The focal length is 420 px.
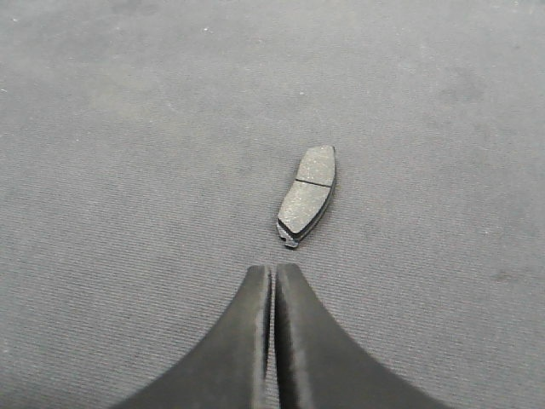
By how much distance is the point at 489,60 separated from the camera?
46.7cm

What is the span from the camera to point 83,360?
0.966 ft

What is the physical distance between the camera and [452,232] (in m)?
0.337

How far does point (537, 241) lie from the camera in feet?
1.074

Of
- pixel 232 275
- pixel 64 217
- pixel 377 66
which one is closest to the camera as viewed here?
pixel 232 275

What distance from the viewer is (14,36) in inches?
22.10

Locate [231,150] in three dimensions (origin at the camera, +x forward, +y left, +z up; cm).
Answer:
(40.7, 3.9, 3.9)

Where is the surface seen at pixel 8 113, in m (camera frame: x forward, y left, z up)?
(0.461, 0.286, 0.083)

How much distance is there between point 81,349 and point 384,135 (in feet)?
1.026

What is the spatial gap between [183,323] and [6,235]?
0.182m

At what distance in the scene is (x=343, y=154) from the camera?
395mm

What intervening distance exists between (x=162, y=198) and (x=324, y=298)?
16.7 centimetres

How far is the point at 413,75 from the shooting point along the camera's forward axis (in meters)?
0.459

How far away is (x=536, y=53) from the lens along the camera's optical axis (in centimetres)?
47.1

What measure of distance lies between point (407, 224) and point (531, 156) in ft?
0.459

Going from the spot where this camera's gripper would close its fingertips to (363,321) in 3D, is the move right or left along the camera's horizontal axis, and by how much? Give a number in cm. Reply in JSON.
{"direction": "right", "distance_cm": 6.4}

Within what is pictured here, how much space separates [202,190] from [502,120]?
29.5 cm

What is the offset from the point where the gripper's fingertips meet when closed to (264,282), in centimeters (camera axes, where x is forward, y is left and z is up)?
(-1.6, 0.2, 0.7)

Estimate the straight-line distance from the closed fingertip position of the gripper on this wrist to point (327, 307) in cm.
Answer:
19.7

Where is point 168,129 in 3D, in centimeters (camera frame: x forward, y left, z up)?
(43.0, 10.6, 6.3)

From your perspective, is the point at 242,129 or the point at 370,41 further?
the point at 370,41

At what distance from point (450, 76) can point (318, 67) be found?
142 mm

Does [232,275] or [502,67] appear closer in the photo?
[232,275]

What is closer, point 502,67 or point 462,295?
point 462,295

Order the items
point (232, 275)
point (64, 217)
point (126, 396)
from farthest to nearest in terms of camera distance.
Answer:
point (64, 217) > point (232, 275) > point (126, 396)

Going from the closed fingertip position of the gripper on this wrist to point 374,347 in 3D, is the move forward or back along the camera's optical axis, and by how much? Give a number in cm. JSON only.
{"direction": "forward", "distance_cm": 16.6}

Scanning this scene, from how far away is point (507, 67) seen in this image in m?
0.458
